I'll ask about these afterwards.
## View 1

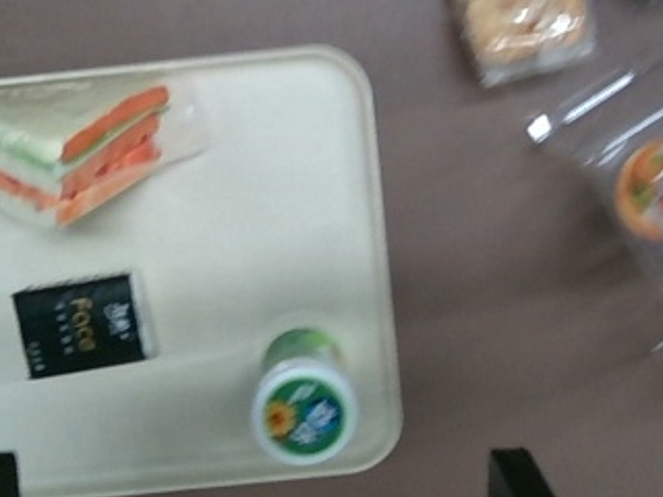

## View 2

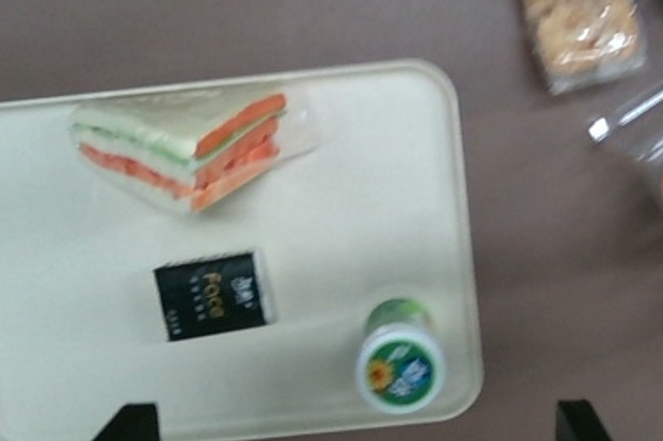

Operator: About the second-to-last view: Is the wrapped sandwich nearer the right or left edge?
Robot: Left.
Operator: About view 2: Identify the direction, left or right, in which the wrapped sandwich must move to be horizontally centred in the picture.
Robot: Right.
